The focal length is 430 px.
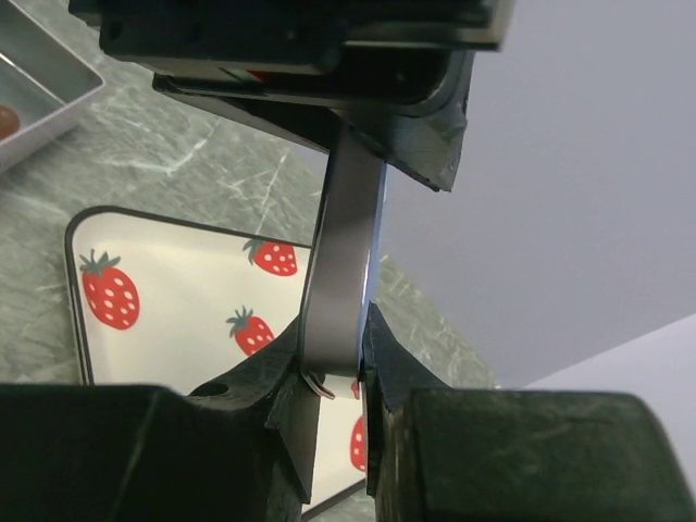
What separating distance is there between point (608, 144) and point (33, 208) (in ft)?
2.187

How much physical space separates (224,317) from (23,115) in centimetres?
22.4

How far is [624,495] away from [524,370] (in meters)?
0.876

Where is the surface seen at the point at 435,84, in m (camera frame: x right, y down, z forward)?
(0.012, -0.026, 0.063)

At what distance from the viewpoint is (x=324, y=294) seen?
0.086 metres

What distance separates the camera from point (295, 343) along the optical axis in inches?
4.07

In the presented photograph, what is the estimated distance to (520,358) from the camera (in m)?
0.811

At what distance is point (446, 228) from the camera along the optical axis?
70.5 centimetres

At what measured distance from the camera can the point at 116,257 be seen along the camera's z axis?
0.328 m

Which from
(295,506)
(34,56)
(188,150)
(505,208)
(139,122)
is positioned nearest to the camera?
(295,506)

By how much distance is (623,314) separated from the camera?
0.727 meters

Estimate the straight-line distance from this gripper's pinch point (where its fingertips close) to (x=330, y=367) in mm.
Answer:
63

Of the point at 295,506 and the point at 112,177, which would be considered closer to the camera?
the point at 295,506

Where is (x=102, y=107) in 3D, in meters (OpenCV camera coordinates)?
(-0.244, -0.146, 0.407)

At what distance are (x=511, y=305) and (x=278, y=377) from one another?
2.416 ft

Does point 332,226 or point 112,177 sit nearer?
point 332,226

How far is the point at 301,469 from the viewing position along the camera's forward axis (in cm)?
9.5

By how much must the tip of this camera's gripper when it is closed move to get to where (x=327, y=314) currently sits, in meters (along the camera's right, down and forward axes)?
(0.000, -0.007, -0.064)

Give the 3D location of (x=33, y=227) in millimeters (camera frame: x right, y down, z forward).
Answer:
(-225, -21, 295)

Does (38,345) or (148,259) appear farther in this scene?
(148,259)

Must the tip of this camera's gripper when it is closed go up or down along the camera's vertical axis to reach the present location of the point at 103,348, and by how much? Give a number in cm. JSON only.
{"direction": "down", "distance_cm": 4.2}

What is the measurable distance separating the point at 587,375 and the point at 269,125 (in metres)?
0.820

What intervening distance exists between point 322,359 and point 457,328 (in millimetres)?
751

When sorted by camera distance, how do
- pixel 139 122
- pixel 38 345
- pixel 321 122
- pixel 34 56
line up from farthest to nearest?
pixel 139 122, pixel 34 56, pixel 38 345, pixel 321 122

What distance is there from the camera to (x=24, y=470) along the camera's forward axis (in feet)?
0.100

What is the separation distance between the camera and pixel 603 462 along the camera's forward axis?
0.030 m

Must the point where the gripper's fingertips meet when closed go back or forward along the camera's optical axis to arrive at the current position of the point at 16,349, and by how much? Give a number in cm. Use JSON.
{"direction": "forward", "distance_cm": 10.0}
